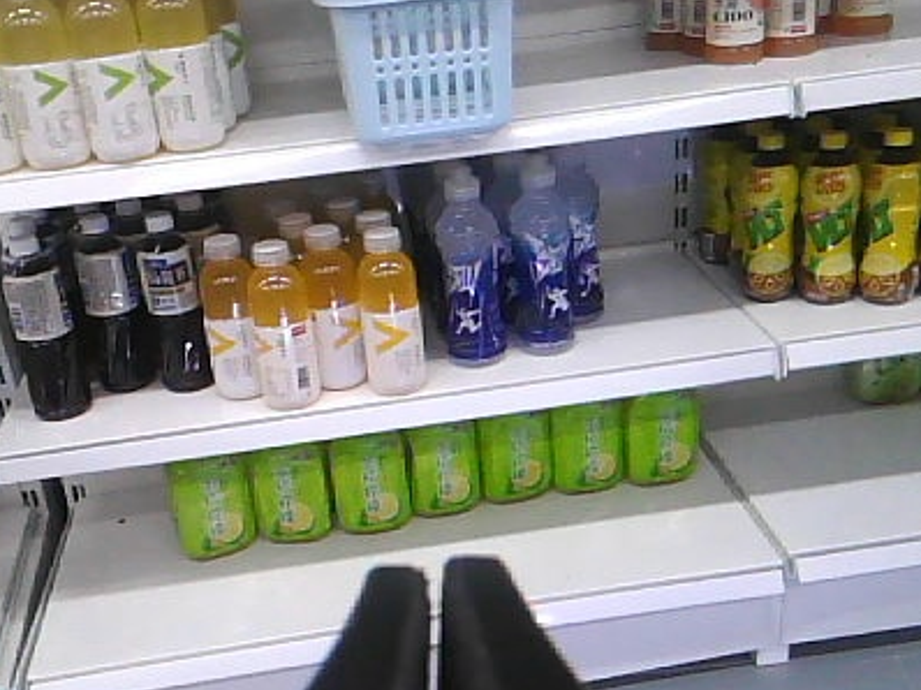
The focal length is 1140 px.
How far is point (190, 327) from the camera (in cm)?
129.8
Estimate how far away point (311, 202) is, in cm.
134.7
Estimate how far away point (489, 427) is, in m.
1.467
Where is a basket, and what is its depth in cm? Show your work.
Position in the image: (422, 59)
Endpoints: (332, 34), (513, 11)
Size in pixels = sqrt((513 - 332)^2 + (34 - 11)^2) = 182 px
Physical size: about 16.7 cm
Depth = focal length * physical size / size in pixels = 1140 * 16.7 / 182 = 104.6 cm
